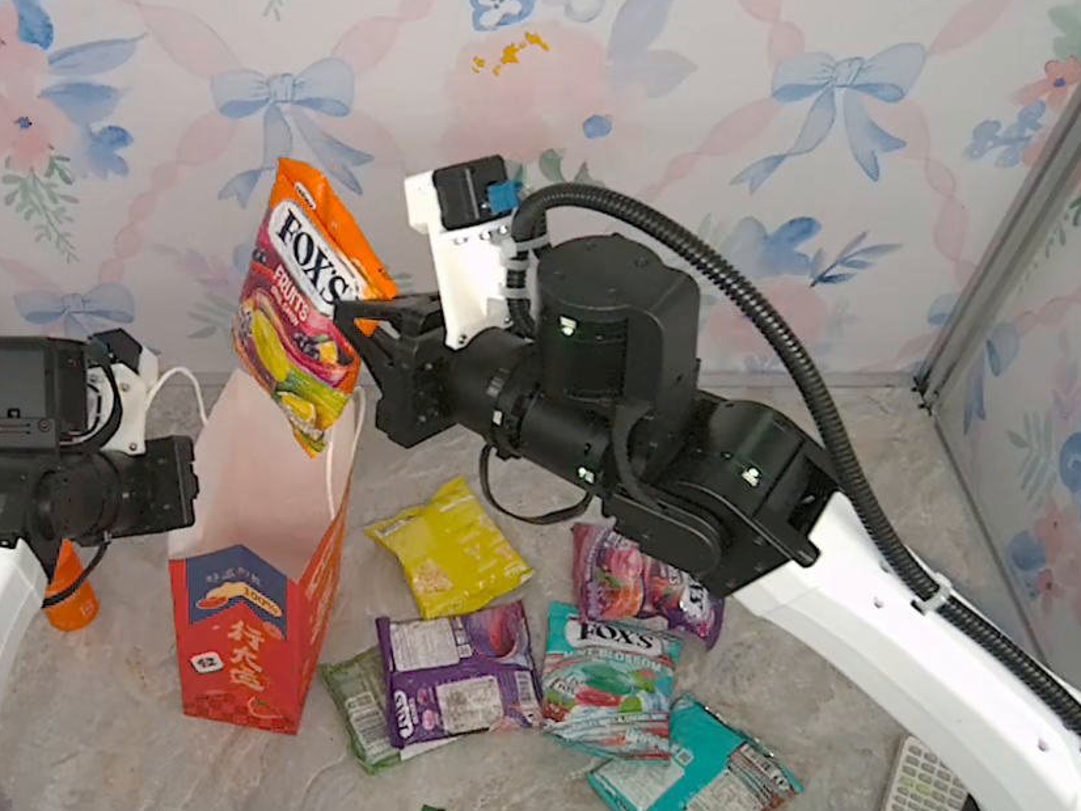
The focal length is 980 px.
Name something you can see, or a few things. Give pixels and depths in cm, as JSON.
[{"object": "teal Fox's mint blossom bag", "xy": [604, 691], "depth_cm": 92.5}, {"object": "purple snack packet back side", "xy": [461, 674], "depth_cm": 94.4}, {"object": "small green snack packet", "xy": [355, 679], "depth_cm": 96.3}, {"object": "orange plastic bottle", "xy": [79, 609], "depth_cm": 98.7}]
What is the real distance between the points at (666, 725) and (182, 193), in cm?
74.3
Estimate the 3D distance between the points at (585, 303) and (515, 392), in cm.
8.8
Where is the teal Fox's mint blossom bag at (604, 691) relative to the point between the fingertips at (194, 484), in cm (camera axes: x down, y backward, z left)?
19.6, -13.4, -35.8
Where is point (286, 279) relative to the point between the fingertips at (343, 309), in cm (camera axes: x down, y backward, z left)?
-2.4, -2.7, 3.8
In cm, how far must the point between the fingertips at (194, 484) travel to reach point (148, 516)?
10.3
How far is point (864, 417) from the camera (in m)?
1.208
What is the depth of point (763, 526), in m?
0.427
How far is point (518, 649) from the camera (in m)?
0.972
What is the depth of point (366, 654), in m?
0.989
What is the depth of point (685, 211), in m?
1.089
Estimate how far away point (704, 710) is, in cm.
93.0
